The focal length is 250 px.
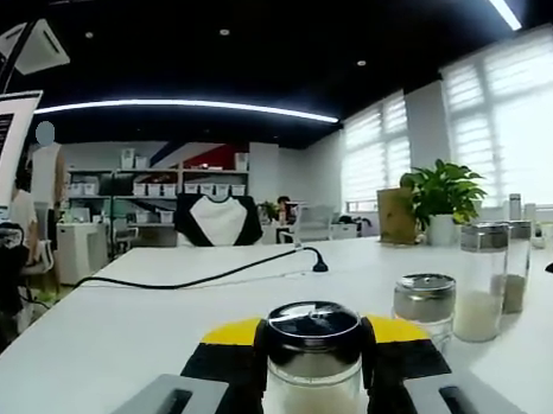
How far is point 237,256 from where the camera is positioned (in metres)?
0.79

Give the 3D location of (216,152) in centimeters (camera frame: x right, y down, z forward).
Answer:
(-126.4, -111.8, 500.6)

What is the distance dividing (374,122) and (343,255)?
3362 millimetres

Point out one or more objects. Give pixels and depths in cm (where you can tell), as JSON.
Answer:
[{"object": "seasoning bottle", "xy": [312, 384], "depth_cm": 8.4}, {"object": "black cable", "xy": [214, 276]}, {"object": "broad white table", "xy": [108, 332]}]

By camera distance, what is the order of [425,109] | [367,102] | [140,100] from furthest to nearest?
[367,102]
[140,100]
[425,109]

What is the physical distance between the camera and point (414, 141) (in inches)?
105.37

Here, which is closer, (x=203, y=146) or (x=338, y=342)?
(x=338, y=342)

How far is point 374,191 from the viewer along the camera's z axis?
3547mm

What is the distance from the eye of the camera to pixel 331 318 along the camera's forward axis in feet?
0.34

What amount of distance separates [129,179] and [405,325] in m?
3.92

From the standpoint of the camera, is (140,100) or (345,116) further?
(345,116)

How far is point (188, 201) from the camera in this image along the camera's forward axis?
3.985 ft

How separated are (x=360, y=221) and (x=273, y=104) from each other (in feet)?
7.49

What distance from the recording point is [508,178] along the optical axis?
1.53 m

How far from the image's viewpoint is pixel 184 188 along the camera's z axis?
468.4 cm

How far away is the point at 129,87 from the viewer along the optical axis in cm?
279.9

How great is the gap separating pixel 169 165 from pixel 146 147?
0.65 metres

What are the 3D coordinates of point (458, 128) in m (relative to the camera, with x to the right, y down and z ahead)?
(1.913, -0.868, 2.055)
